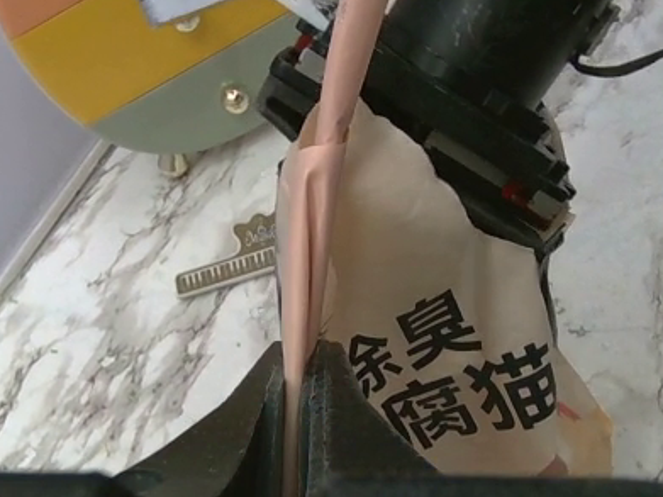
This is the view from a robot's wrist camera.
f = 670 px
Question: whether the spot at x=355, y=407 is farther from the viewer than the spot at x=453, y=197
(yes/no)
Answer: no

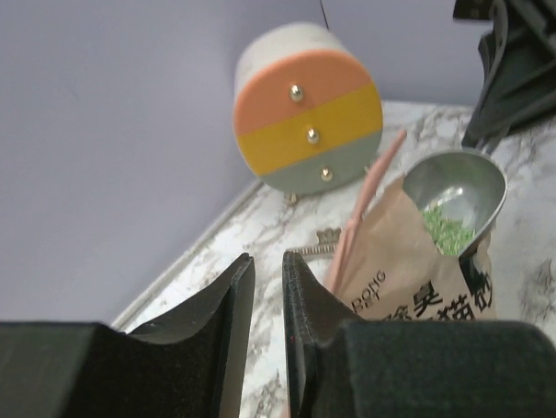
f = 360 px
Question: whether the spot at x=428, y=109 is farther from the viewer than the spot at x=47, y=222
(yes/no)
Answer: yes

